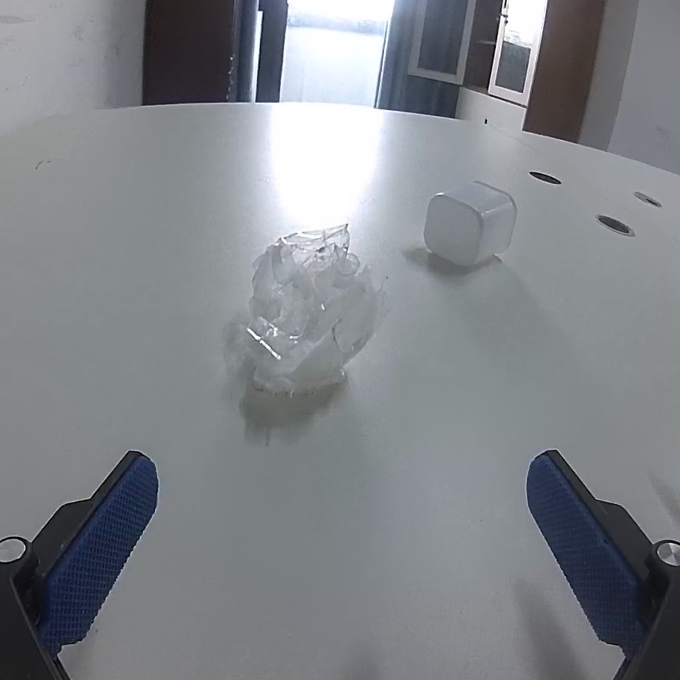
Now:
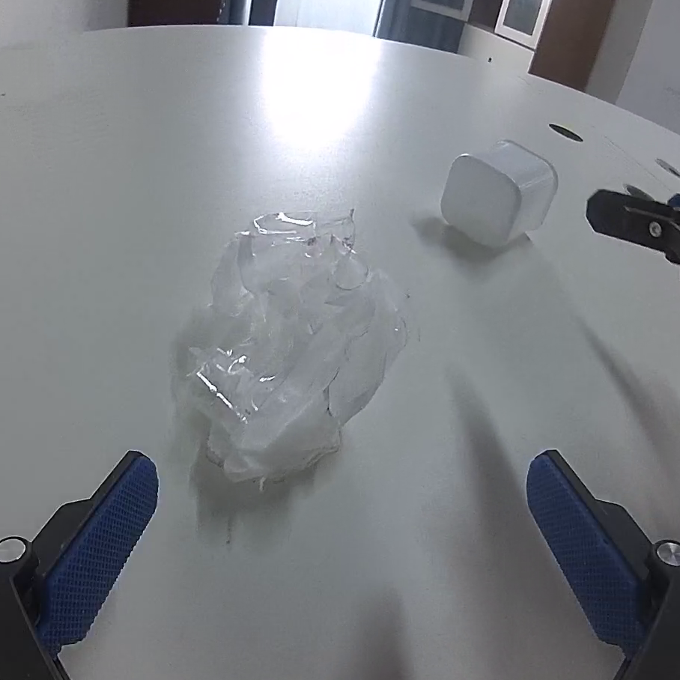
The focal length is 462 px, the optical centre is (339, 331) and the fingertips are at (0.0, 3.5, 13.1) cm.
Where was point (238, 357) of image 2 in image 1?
[273, 327]
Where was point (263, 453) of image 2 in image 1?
[291, 379]
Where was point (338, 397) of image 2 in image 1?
[341, 344]
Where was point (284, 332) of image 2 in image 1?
[304, 310]
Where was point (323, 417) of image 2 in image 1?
[332, 356]
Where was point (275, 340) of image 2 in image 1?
[298, 315]
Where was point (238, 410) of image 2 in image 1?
[274, 356]
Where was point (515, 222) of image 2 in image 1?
[481, 244]
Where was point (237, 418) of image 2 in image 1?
[273, 360]
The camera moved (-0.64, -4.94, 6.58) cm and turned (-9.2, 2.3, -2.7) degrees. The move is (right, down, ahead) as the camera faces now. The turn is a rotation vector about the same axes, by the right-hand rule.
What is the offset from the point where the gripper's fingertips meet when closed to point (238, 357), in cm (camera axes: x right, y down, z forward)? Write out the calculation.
Match in image 1: (273, 327)
Lens distortion: small
Corrected for the turn = (273, 327) rotated by (9.2, -2.3, 2.7) degrees = (255, 248)
Shift in y = 248 - 357 = -109 px
Pixels from centre = 248 - 331 = -83 px
Depth = (focal length * move down - pixels from centre * move ahead) / shift = (462 * (-4.94) - (-83) * 6.58) / (-109) = (-2282.28 - (-546.14)) / (-109) = -1736.14 / (-109) = 15.9 cm
Right of the camera = (x - centre x) * depth / focal length = (238 - 339) * 15.9 / 462 = -3.5 cm
Down from the camera = (y - centre y) * depth / focal length = (357 - 331) * 15.9 / 462 = 0.9 cm
From the fingertips = (right, down, depth) - fingertips = (-3.5, 0.9, 15.9) - (0.0, 3.5, 13.1) = (-3.5, -2.6, 2.8) cm
If I closed now, would that point be between the fingertips? no
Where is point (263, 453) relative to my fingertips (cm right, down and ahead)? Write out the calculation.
Match in image 1: (291, 379)
Lens distortion: small
Corrected for the turn = (291, 379) rotated by (9.2, -2.3, 2.7) degrees = (272, 302)
Shift in y = 302 - 453 = -151 px
Pixels from centre = 302 - 331 = -29 px
Depth = (focal length * move down - pixels from centre * move ahead) / shift = (462 * (-4.94) - (-29) * 6.58) / (-151) = (-2282.28 - (-190.82)) / (-151) = -2091.46 / (-151) = 13.9 cm
Right of the camera: about -2.4 cm
Down from the camera: about 3.8 cm
From the fingertips = (right, down, depth) - fingertips = (-2.4, 3.8, 13.9) - (0.0, 3.5, 13.1) = (-2.4, 0.3, 0.8) cm
If I closed now, would that point be between the fingertips? maybe
